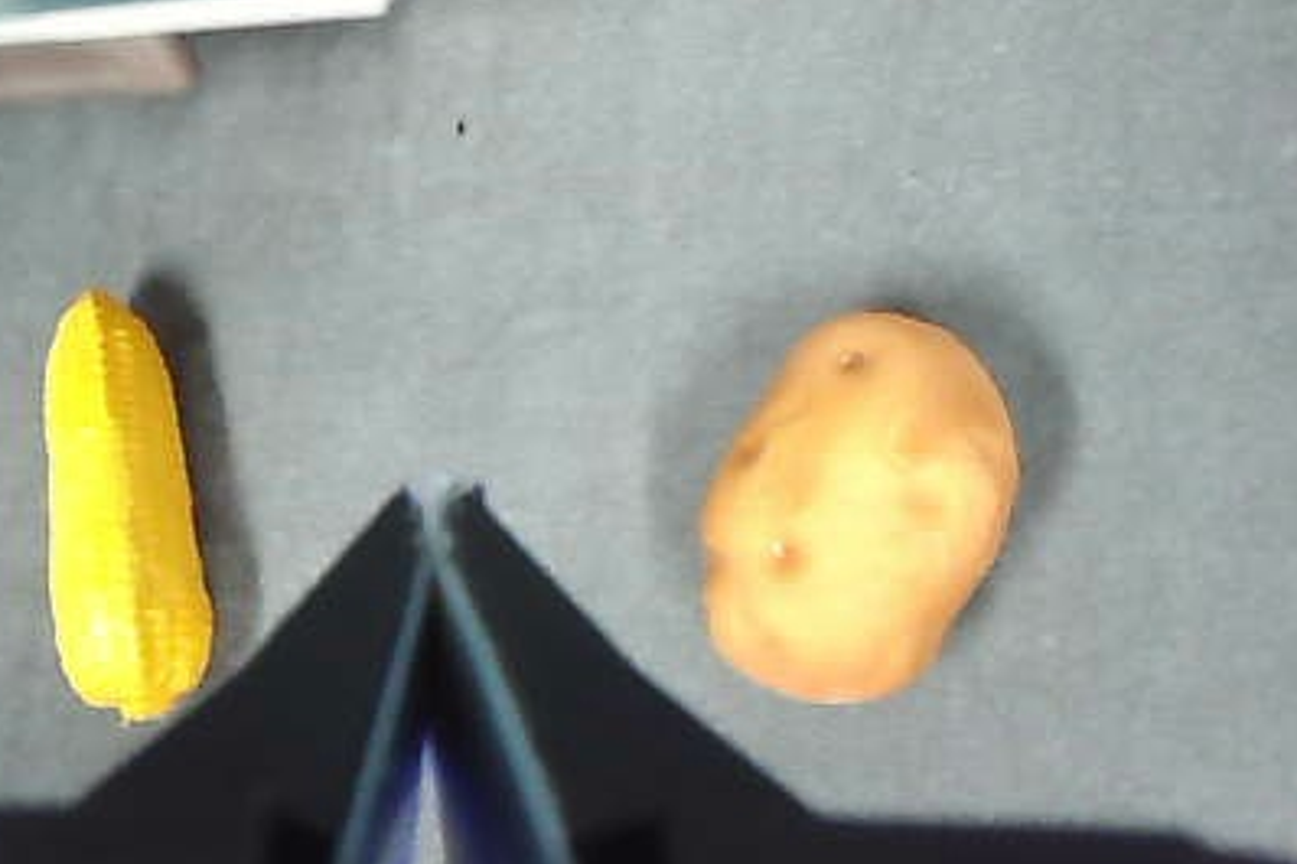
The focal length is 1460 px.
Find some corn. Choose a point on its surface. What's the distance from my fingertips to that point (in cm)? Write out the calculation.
Where the fingertips would meet: at (445, 523), depth ≈ 13.4 cm
Corn: at (135, 617), depth ≈ 43.0 cm
Forward = object depth - fingertip depth = 43.0 - 13.4 = 29.6 cm
Right of the fingertips ≈ -9.1 cm
Down from the fingertips ≈ 8.5 cm
Straight-line distance = √(forward² + right² + down²) = √(29.6² + (-9.1)² + 8.5²) = 32.1 cm
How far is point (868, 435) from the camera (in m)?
0.33
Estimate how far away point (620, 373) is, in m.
0.42
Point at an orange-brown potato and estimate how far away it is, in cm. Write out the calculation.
Pixel: (858, 503)
Opposite edges: (757, 680), (960, 341)
Apparent size = √((960 - 757)² + (680 - 341)²) = 395 px
Physical size ≈ 9.2 cm
Depth = focal length × physical size / apparent size = 1460 × 9.2 / 395 = 34.0 cm
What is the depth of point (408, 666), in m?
0.10
